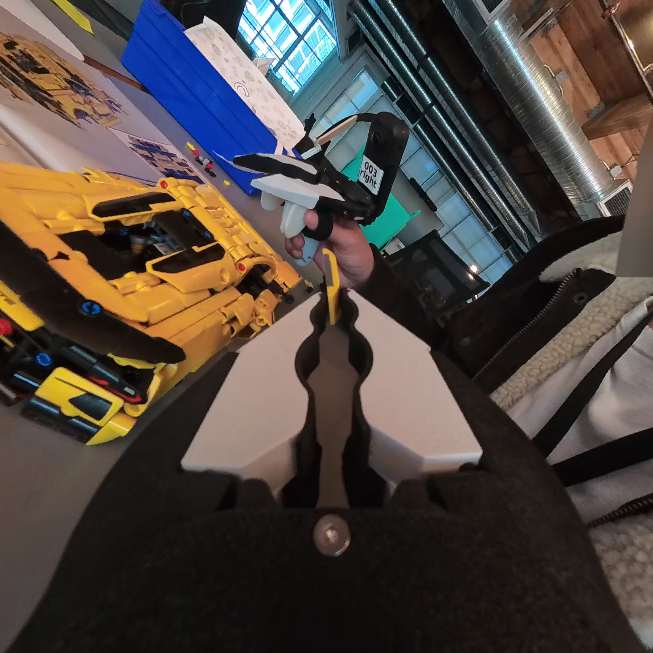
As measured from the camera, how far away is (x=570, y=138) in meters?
2.878

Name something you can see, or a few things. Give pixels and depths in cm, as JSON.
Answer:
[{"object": "bench", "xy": [21, 470], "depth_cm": 11.1}]

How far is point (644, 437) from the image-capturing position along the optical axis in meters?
0.225

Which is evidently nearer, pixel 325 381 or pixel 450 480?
pixel 450 480

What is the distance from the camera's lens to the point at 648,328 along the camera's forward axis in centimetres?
25.6

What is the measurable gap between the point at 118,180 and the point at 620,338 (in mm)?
410

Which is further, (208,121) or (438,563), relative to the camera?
(208,121)

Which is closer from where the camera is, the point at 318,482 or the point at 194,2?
the point at 318,482

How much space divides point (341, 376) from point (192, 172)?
1.085 ft

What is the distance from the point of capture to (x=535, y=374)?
0.311m

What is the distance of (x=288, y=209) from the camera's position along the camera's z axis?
1.006ft

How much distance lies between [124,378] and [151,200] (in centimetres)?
9.7

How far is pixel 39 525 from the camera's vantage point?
10.6 centimetres

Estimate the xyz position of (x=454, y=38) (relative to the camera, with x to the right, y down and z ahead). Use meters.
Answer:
(1.753, -3.916, 4.007)

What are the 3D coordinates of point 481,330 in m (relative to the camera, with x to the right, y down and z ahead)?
(0.199, 0.005, 0.382)

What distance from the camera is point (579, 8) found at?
269.0 cm

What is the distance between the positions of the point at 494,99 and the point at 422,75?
1.322 m

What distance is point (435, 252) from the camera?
1482mm
